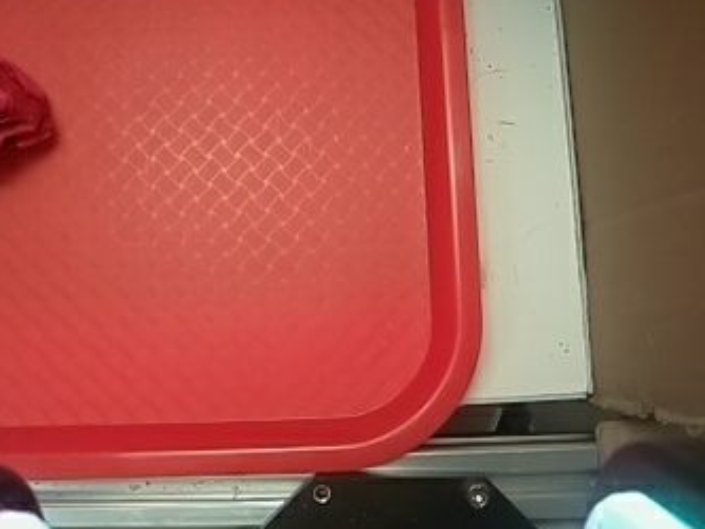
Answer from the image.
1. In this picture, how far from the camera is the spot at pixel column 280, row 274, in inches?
12 inches
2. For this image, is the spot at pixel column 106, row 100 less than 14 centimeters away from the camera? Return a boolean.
False
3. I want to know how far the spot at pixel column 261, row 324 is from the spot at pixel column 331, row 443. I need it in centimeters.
6 centimeters
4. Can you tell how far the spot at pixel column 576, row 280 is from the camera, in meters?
0.30 meters
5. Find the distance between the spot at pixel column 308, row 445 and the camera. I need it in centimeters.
28 centimeters
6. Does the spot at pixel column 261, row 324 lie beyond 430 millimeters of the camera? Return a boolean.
False
